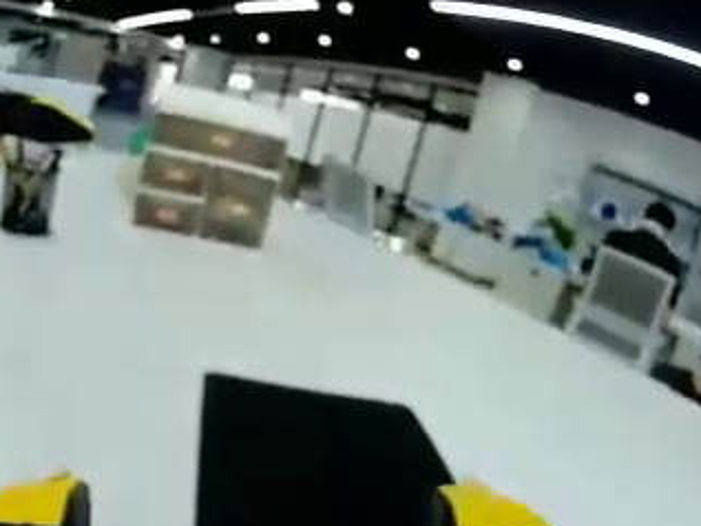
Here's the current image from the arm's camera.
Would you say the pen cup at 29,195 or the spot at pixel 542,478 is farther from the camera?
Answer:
The pen cup at 29,195.
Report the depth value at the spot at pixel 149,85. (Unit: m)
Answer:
5.71 m.
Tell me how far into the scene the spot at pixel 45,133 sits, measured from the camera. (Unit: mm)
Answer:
232 mm.
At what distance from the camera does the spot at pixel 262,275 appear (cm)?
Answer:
69 cm.
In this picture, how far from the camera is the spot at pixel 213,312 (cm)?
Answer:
51 cm.
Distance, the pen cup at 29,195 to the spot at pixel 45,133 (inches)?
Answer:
15 in.
